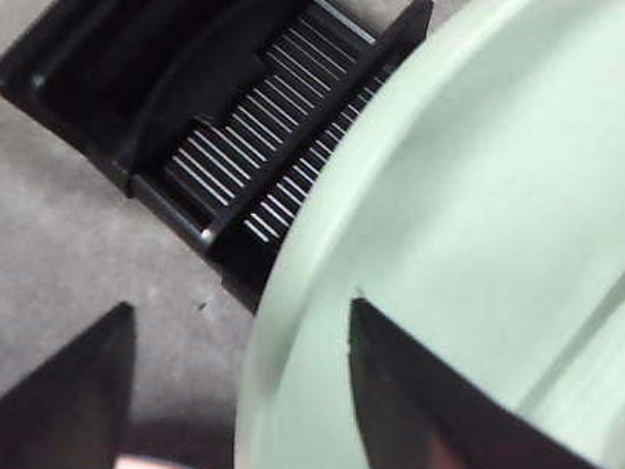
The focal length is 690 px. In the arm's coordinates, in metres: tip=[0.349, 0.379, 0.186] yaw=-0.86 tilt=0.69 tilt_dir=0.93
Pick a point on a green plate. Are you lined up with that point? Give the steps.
Green plate: at (502, 251)
Where the gripper would land if lowered vertically: (243, 324)
Gap right in the image ≈ 0.057 m
Gap up in the image ≈ 0.022 m
Image right, in the arm's axes = (cos(yaw), sin(yaw)) = (cos(-0.86), sin(-0.86)) = (0.652, -0.758)
Image up, in the arm's axes = (-sin(yaw), cos(yaw)) = (0.758, 0.652)
Move = gap right × image right + gap up × image up = 0.057 × (0.652, -0.758) + 0.022 × (0.758, 0.652) = (0.054, -0.029) m
New position = tip + move = (0.349, 0.379) + (0.054, -0.029) = (0.403, 0.350) m
Length of the move = √(0.054² + (-0.029)²) = 0.061 m
Lined up (within 0.02 m)? 0.061 ≥ 0.02, so no
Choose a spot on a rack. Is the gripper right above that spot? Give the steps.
Rack: at (180, 85)
Where the gripper would land if lowered vertically: (243, 324)
Gap right in the image ≈ -0.043 m
Gap up in the image ≈ 0.097 m
Image right, in the arm's axes = (cos(yaw), sin(yaw)) = (cos(-0.86), sin(-0.86)) = (0.652, -0.758)
Image up, in the arm's axes = (-sin(yaw), cos(yaw)) = (0.758, 0.652)
Move = gap right × image right + gap up × image up = -0.043 × (0.652, -0.758) + 0.097 × (0.758, 0.652) = (0.045, 0.096) m
New position = tip + move = (0.349, 0.379) + (0.045, 0.096) = (0.394, 0.475) m
Length of the move = √(0.045² + 0.096²) = 0.106 m
Lined up (within 0.02 m)? 0.106 ≥ 0.02, so no
